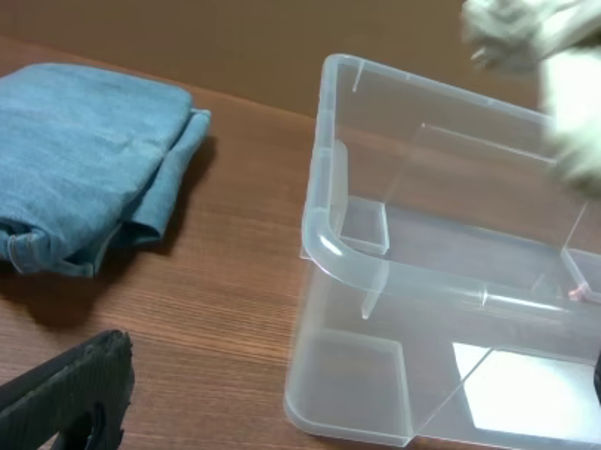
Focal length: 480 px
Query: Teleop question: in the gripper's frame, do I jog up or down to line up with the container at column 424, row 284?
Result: Down
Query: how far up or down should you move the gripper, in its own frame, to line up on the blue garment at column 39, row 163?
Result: Down: 50 millimetres
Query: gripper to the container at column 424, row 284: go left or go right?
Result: Right
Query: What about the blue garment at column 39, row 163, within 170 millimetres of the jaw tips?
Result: Nope
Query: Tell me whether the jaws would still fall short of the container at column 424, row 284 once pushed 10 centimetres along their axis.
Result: Nope
